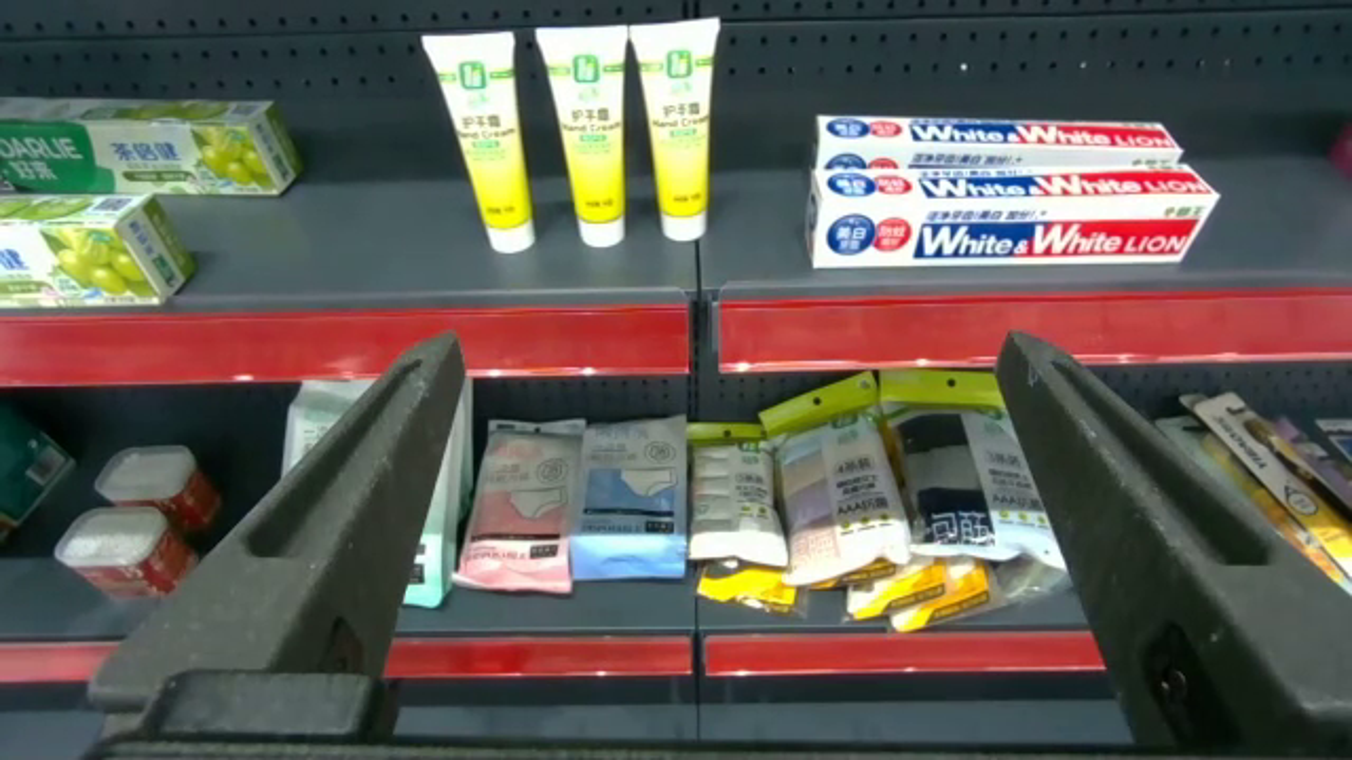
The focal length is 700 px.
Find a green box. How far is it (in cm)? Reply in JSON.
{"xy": [91, 250], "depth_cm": 36.8}
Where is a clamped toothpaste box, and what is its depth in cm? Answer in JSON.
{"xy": [909, 218], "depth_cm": 37.2}
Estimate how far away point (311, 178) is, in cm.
49.9
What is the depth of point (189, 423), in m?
0.85
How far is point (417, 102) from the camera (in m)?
0.59
